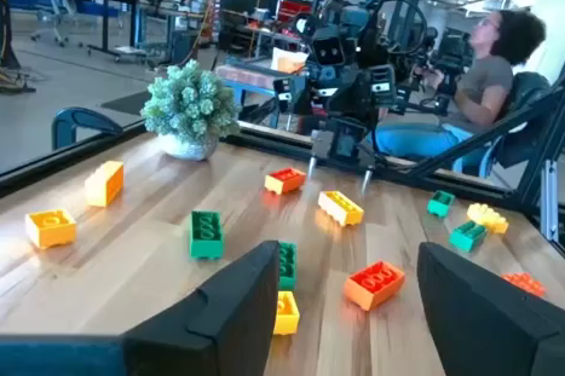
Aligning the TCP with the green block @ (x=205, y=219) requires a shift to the left.
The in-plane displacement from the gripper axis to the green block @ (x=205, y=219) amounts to 0.138 m left and 0.120 m down.
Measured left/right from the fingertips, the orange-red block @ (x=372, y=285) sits 0.041 m right.
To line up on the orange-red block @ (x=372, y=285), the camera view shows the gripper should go down.
